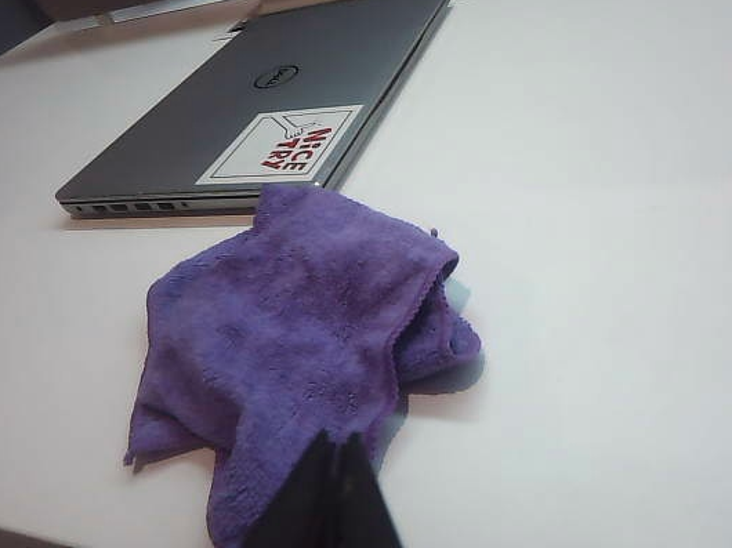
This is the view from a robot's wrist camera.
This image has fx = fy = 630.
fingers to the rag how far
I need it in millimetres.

around 187 millimeters

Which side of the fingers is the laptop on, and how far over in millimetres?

101 millimeters to the left

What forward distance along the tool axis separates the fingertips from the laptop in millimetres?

around 396 millimeters

